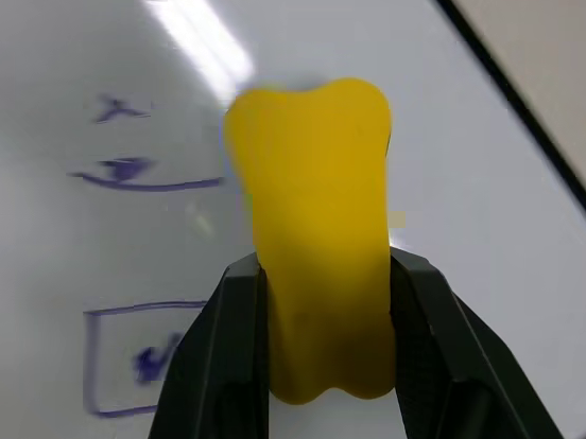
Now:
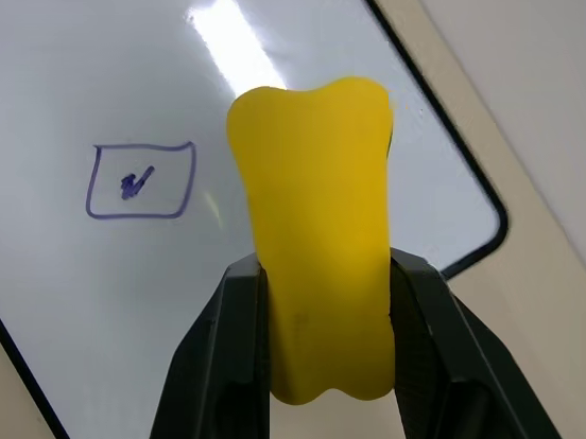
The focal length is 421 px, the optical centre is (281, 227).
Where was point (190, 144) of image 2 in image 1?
hidden
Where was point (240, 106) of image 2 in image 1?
moved
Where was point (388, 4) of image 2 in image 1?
[512, 52]
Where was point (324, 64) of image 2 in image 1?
[432, 156]
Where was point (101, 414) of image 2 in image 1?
out of view
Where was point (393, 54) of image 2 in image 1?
[527, 129]
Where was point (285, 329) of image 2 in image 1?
moved
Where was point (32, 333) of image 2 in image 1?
out of view
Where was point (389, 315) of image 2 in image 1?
on the gripper
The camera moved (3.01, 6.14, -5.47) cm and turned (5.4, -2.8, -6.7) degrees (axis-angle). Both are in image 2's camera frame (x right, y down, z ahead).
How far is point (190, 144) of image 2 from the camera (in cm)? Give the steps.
Match in image 1: hidden, so can't triangulate
Depth ≈ 16.7 cm
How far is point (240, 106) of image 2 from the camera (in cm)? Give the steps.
Match in image 1: it moved, so can't triangulate
Depth ≈ 8.5 cm
